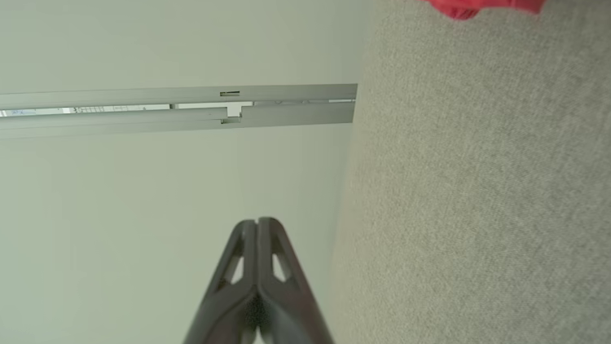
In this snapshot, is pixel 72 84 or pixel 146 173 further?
pixel 146 173

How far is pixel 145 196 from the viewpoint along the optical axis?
2.417ft

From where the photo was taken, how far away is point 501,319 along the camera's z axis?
193 mm

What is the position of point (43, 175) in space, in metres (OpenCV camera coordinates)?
(-0.471, 0.005, 0.667)

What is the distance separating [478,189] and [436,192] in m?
0.04

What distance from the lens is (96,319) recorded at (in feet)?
2.83

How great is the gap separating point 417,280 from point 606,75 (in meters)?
0.16

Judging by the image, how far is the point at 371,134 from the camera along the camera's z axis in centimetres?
35.7

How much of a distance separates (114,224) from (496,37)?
2.424ft

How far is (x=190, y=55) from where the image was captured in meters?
0.65

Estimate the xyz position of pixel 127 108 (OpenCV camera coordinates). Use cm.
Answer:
(-30.0, -10.8, 65.5)

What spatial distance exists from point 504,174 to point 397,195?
0.354 feet

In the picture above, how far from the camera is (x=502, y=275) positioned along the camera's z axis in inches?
7.55

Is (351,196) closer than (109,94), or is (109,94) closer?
(351,196)

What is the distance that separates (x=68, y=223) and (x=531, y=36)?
791 millimetres

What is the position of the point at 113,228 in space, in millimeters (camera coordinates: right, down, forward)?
(-381, 113, 754)

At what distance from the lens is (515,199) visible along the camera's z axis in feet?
0.61

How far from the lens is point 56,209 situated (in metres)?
0.70

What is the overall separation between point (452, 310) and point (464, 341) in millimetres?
17

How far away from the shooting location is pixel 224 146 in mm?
730

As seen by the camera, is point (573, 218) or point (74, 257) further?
point (74, 257)

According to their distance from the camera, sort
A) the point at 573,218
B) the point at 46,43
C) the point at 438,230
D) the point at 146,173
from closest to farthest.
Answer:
the point at 573,218, the point at 438,230, the point at 46,43, the point at 146,173

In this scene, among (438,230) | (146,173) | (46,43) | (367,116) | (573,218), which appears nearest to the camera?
(573,218)
